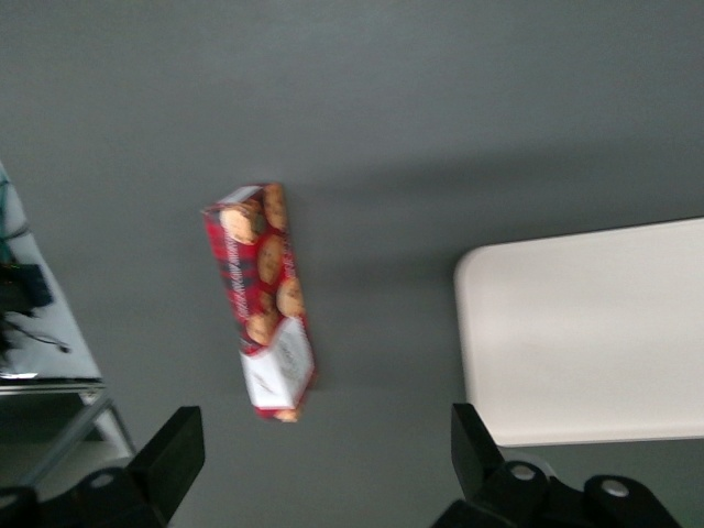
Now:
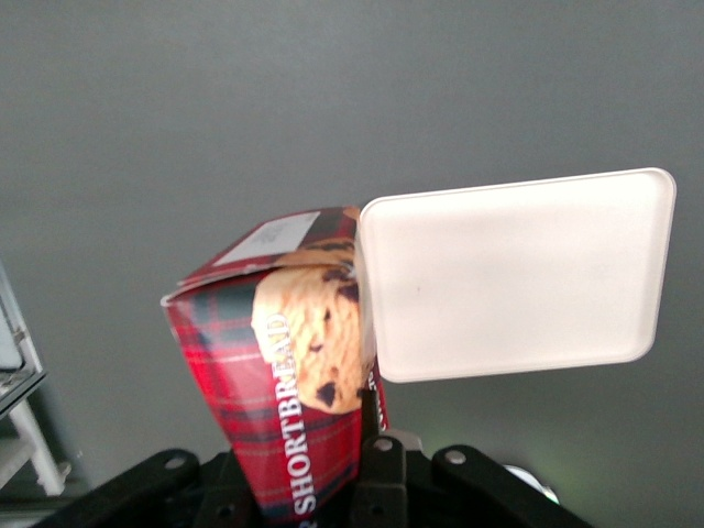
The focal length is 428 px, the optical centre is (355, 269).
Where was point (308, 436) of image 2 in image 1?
moved
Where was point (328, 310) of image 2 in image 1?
moved
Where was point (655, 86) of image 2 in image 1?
out of view
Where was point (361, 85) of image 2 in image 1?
[438, 115]
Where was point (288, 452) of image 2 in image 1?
moved
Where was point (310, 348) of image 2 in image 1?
moved
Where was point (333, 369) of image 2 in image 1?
moved
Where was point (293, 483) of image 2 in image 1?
moved
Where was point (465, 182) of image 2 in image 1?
[563, 223]
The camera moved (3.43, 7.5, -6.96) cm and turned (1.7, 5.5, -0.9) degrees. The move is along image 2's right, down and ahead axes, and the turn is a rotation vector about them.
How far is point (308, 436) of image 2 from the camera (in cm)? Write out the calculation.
Match in image 1: it moved, so can't triangulate
Depth ≈ 8.2 cm
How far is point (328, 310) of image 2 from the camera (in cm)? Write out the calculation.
Match in image 1: it moved, so can't triangulate
Depth ≈ 7.5 cm
